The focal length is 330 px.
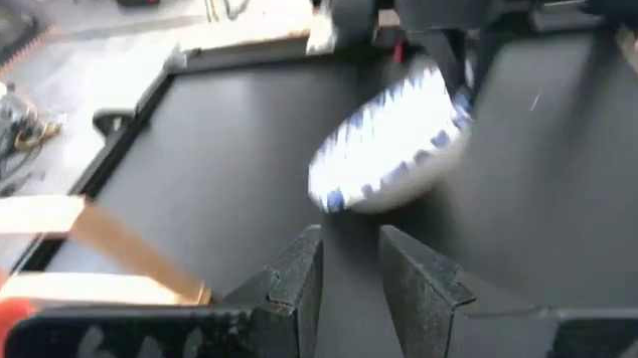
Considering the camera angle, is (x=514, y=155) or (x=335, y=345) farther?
(x=514, y=155)

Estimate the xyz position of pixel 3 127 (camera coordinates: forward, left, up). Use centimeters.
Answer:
(239.1, 231.4, 38.0)

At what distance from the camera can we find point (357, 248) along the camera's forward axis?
0.327 m

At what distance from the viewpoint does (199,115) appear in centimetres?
53.4

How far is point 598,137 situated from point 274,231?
36.6cm

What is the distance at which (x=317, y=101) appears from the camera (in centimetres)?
48.7

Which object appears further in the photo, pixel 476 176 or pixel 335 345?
pixel 476 176

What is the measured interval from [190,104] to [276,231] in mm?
322

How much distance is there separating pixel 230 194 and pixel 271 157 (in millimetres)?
72

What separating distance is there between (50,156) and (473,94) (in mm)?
2759

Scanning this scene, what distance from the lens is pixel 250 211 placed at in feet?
1.268

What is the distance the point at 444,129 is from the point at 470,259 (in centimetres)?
13.1

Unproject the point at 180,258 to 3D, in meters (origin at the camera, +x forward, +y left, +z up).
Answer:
(0.367, 0.156, -0.090)

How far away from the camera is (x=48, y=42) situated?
3.530 m

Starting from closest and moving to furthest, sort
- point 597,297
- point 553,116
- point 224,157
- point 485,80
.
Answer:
point 485,80 < point 597,297 < point 553,116 < point 224,157

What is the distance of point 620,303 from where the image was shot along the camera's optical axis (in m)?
0.251

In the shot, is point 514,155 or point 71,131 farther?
point 71,131

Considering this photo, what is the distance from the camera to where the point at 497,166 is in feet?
1.147

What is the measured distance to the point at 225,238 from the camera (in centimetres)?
37.1

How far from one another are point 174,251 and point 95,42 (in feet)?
12.576

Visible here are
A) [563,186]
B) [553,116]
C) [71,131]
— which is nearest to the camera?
[563,186]

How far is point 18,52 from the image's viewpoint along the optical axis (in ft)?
11.307

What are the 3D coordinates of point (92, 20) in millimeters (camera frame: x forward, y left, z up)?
(3636, 2534, 1770)
